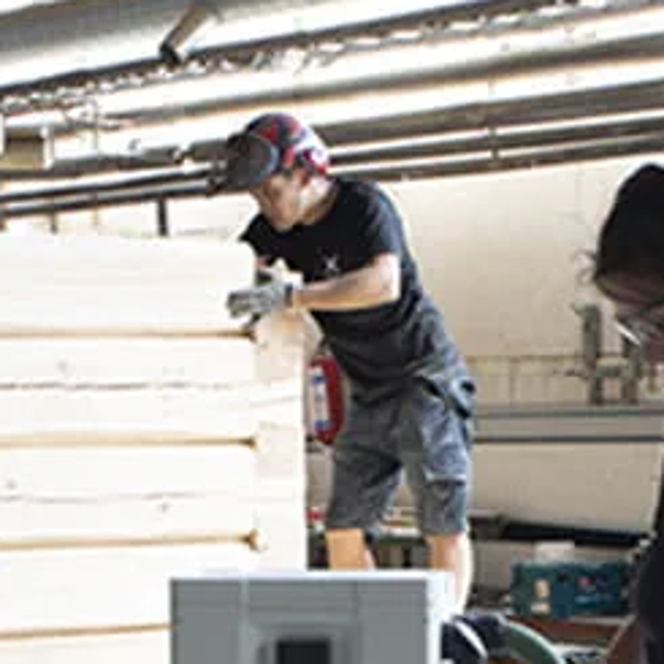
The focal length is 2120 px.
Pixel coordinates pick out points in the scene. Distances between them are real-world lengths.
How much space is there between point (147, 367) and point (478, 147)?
445 centimetres

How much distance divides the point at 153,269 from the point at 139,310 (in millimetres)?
114

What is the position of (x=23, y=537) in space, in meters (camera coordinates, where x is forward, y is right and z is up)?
(5.48, -0.80, -0.53)

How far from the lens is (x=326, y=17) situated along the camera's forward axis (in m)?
10.9

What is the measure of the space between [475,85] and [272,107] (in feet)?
3.32

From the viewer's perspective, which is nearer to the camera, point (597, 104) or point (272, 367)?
point (272, 367)

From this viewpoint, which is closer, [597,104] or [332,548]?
[332,548]

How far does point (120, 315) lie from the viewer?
18.4 ft

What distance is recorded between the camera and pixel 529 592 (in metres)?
8.98

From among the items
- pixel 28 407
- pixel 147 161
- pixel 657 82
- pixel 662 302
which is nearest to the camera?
pixel 662 302

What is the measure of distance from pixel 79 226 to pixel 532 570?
19.2 ft

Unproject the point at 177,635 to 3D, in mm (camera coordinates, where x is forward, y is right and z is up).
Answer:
(3186, -234, -458)

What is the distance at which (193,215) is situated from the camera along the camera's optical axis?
13021 mm

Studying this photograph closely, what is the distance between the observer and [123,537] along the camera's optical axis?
18.5 ft

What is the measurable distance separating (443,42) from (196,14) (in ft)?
3.36

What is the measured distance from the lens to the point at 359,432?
6177 millimetres

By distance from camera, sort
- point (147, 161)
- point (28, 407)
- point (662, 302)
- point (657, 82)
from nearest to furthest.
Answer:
1. point (662, 302)
2. point (28, 407)
3. point (657, 82)
4. point (147, 161)

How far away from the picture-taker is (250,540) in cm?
584

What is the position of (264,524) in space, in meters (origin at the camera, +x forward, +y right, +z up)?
(5.85, -0.19, -0.53)

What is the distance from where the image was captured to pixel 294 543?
5920 mm

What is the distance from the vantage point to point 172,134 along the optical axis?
12158mm

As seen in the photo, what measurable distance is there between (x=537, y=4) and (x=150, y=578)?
3.02m

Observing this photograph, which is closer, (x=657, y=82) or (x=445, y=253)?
(x=657, y=82)
